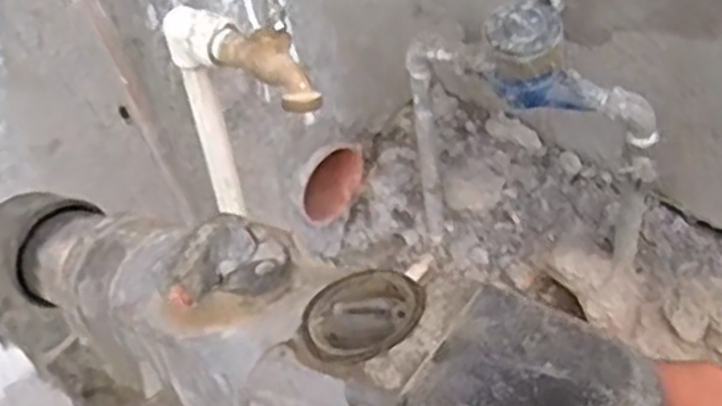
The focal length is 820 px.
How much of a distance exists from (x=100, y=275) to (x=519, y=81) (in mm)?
466

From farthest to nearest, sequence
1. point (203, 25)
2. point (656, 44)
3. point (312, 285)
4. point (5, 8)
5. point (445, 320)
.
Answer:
point (656, 44) > point (5, 8) > point (203, 25) > point (312, 285) > point (445, 320)

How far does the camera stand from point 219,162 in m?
0.671

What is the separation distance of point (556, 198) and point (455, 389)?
0.778 metres

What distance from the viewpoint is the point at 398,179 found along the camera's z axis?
1076 mm

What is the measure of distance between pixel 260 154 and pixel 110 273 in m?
0.552

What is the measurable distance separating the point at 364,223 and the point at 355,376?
81.7cm

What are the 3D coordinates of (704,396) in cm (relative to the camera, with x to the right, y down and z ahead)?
(11.0, 6.2, 25.4)

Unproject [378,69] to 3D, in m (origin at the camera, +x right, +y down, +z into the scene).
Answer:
(0.024, -0.166, 1.021)

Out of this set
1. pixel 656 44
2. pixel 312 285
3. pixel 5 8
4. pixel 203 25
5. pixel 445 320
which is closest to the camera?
pixel 445 320

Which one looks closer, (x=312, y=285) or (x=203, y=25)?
(x=312, y=285)

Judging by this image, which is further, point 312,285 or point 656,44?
point 656,44

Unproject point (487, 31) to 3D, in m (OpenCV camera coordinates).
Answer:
(0.116, -0.157, 0.735)

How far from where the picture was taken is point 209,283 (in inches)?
12.54

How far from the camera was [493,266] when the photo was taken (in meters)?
1.017

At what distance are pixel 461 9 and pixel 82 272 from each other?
2.226 feet

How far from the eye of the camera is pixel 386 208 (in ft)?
3.526

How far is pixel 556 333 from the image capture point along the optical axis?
0.264m

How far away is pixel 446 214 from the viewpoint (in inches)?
41.87

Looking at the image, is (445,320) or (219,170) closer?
(445,320)

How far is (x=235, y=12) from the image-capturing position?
2.613 feet

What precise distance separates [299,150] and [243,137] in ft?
0.351

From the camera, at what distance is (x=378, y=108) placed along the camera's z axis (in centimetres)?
105.0
